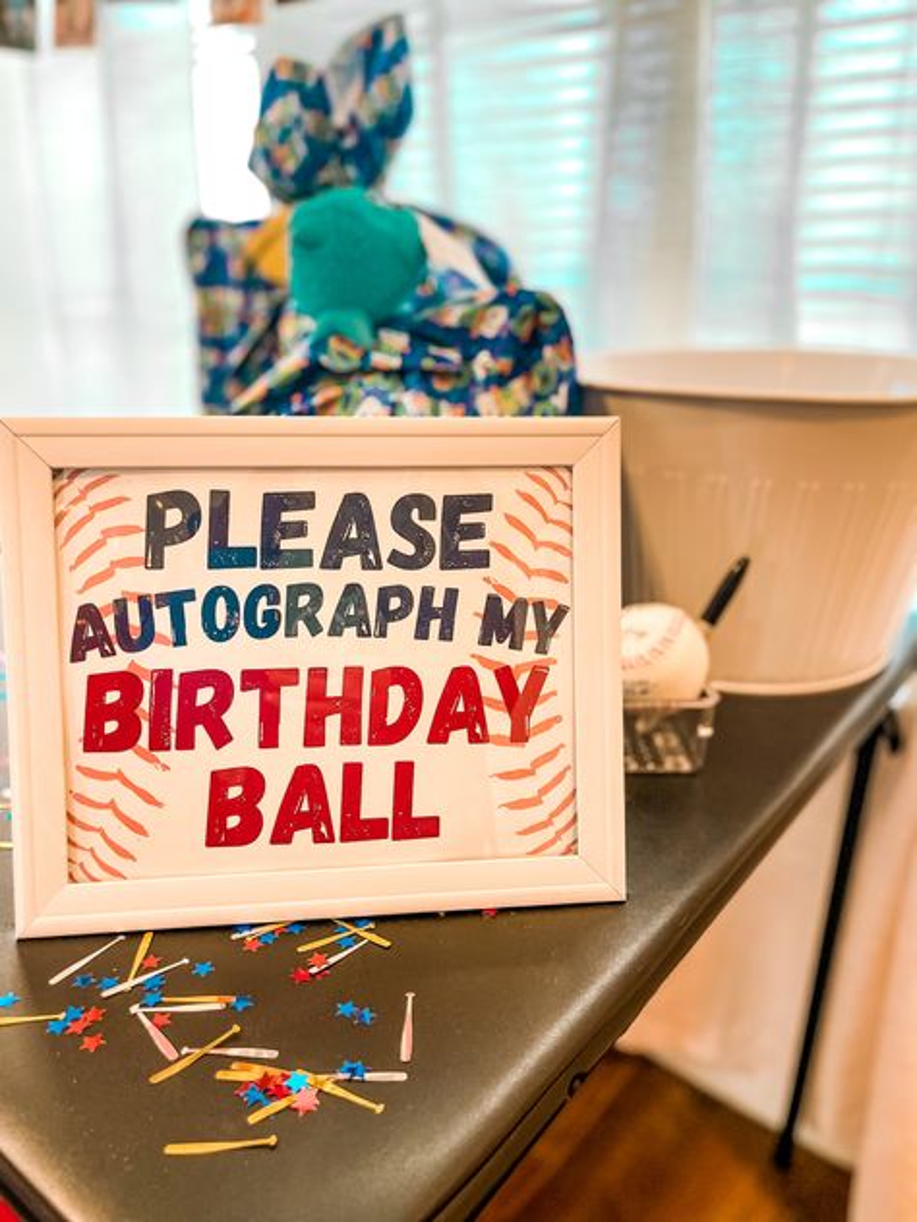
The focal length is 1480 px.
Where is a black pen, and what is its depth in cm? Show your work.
Pixel: (724, 594)
Endpoints: (705, 629), (745, 555)
Span in the image = √((745 − 705)² + (629 − 555)²) = 84 px
Actual span ≈ 6.1 cm
Depth = focal length × actual span ÷ span in the image = 1480 × 6.1 ÷ 84 = 107.5 cm
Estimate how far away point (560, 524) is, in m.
0.84
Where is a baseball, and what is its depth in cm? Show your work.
Pixel: (662, 654)
Endpoints: (639, 604), (683, 698)
Span in the image = √((683 − 639)² + (698 − 604)²) = 104 px
Actual span ≈ 7.1 cm
Depth = focal length × actual span ÷ span in the image = 1480 × 7.1 ÷ 104 = 101.0 cm
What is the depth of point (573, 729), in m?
0.84
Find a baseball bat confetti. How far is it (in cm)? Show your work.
Pixel: (219, 1145)
Endpoints: (163, 1149), (277, 1139)
Span in the image = √((277 − 163)² + (1149 − 1139)²) = 114 px
Actual span ≈ 5.3 cm
Depth = focal length × actual span ÷ span in the image = 1480 × 5.3 ÷ 114 = 68.8 cm
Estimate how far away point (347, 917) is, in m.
0.82
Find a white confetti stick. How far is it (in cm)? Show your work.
Pixel: (240, 1052)
Endpoints: (182, 1050), (279, 1054)
Span in the image = √((279 − 182)² + (1054 − 1050)²) = 97 px
Actual span ≈ 4.8 cm
Depth = focal length × actual span ÷ span in the image = 1480 × 4.8 ÷ 97 = 73.2 cm
